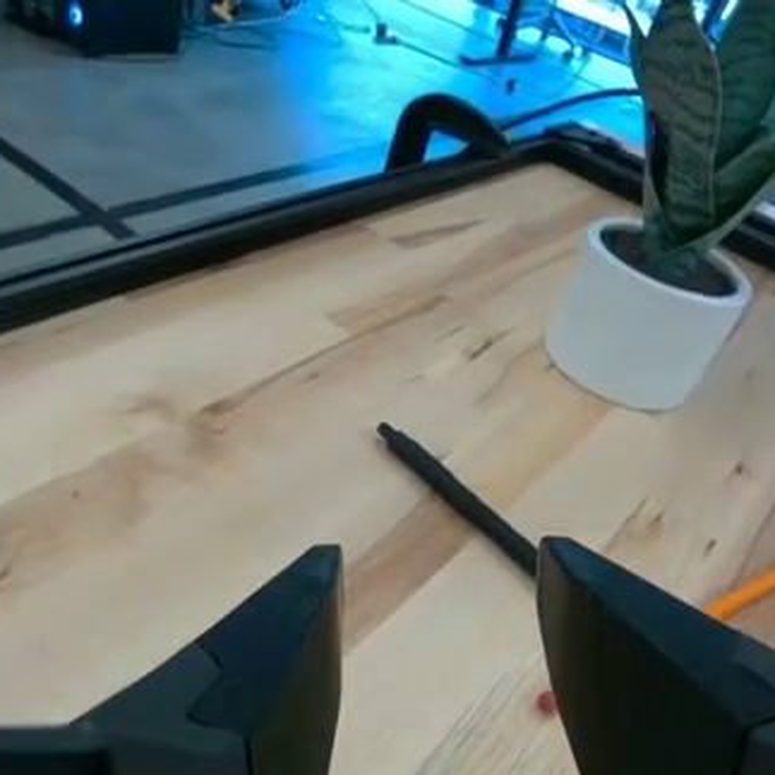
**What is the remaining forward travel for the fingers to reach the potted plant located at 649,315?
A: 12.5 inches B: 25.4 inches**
A

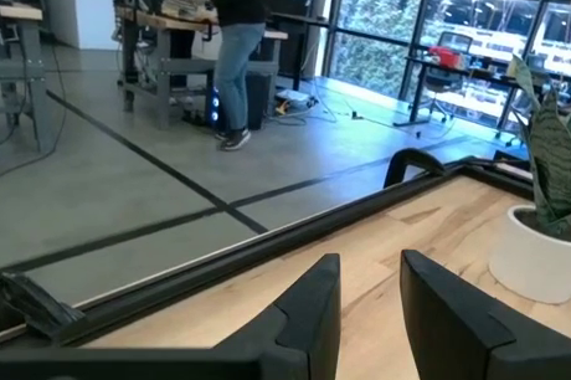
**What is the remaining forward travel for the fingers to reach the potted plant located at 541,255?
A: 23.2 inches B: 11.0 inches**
B

